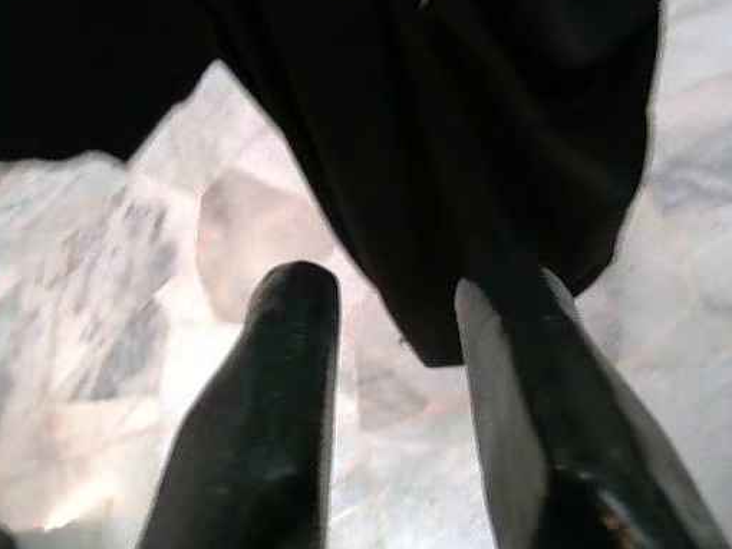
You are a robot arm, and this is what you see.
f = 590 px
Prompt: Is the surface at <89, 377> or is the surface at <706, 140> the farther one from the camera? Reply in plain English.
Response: Given the surface at <89, 377> and the surface at <706, 140>, the farther one from the lens is the surface at <89, 377>.

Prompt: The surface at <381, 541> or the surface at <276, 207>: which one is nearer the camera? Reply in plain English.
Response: Of the surface at <381, 541> and the surface at <276, 207>, the one in front from the camera's view is the surface at <381, 541>.

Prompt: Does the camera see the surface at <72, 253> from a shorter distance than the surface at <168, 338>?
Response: no

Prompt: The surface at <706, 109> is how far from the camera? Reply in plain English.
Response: The range from the camera to the surface at <706, 109> is 856mm.

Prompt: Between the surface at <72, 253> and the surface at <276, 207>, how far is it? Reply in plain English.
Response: Straight-line distance, the surface at <276, 207> to the surface at <72, 253>: 431mm.

